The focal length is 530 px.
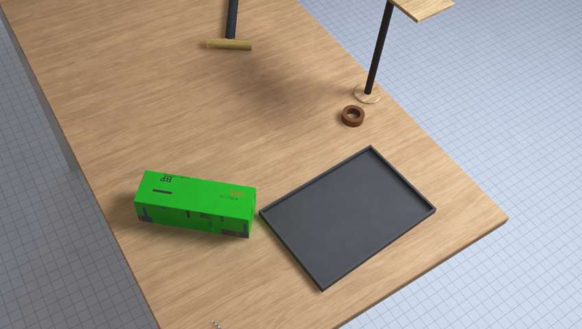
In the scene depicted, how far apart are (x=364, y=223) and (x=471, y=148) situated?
1307 mm

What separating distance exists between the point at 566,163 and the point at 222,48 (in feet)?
5.210

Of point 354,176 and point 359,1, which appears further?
point 359,1

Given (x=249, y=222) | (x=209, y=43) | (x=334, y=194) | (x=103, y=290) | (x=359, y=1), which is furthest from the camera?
(x=359, y=1)

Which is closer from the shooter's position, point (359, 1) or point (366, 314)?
point (366, 314)

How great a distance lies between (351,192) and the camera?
109.2 cm

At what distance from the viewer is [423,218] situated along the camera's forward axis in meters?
1.056

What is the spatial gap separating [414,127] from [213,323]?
2.055 feet

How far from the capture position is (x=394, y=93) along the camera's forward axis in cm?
235.5

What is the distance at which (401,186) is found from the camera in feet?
3.640

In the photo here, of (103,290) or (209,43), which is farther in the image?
(103,290)

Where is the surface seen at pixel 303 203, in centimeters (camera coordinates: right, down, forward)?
(2.6, 7.9, 106.7)

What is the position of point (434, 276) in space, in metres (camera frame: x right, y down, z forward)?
(0.495, 0.388, 1.836)

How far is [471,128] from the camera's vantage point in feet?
7.416

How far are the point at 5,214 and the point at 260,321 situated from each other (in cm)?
134.7

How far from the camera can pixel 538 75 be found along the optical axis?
2488 mm

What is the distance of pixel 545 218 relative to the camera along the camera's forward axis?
2011 millimetres

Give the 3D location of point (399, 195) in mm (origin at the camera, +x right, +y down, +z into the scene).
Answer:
(225, 63, 1096)

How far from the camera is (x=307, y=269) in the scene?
0.968 metres

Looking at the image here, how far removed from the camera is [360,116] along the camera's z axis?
3.927 feet

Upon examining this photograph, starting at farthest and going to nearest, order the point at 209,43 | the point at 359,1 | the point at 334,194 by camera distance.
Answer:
the point at 359,1, the point at 209,43, the point at 334,194

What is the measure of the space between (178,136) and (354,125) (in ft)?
1.285

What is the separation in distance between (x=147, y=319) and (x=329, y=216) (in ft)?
2.984
